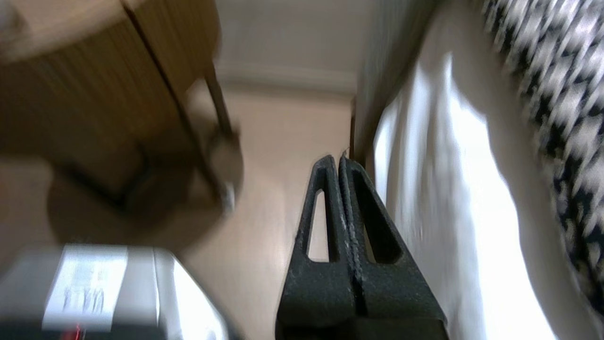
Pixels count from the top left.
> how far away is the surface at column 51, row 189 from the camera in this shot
77.5 cm
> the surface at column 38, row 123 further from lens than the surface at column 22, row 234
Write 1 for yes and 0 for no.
0
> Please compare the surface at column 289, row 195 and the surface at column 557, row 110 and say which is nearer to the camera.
The surface at column 557, row 110
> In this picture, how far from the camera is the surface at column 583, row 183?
17.1 cm
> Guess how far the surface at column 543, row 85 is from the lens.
20.5 cm
